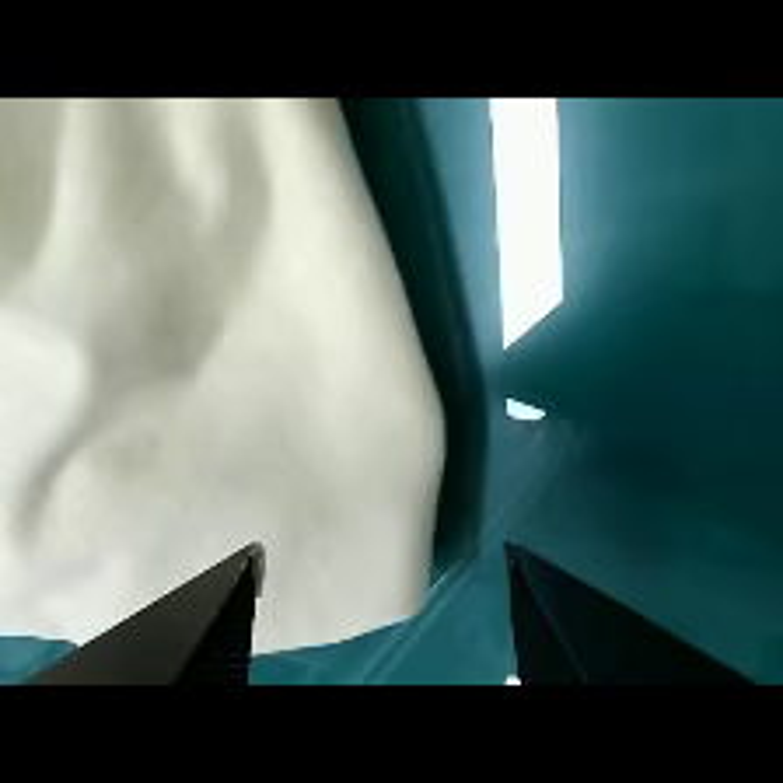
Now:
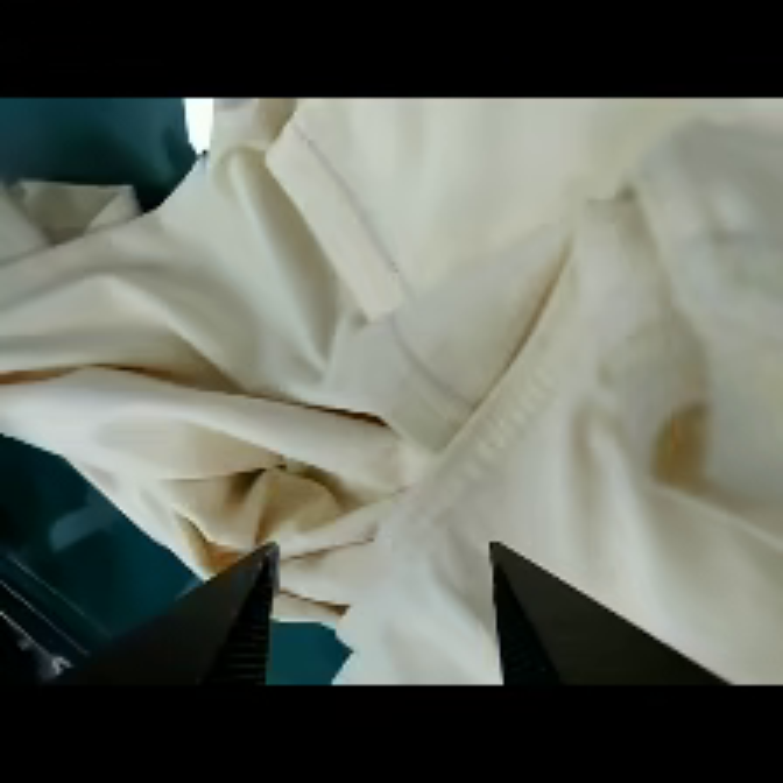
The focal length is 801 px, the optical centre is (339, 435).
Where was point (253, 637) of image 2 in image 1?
on the gripper
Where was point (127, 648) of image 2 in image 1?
on the gripper
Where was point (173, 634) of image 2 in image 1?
on the gripper
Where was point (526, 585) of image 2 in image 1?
on the gripper
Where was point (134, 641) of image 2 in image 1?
on the gripper
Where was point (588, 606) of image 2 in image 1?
on the gripper
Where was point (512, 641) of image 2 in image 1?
on the gripper
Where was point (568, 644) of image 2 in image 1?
on the gripper
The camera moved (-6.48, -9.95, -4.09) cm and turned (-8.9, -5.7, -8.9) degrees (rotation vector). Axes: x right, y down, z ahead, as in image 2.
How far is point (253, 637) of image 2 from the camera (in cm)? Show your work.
Match in image 1: it moves with the camera, so can't triangulate
Depth ≈ 14.7 cm
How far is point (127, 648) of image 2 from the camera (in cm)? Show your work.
Match in image 1: it moves with the camera, so can't triangulate
Depth ≈ 11.8 cm
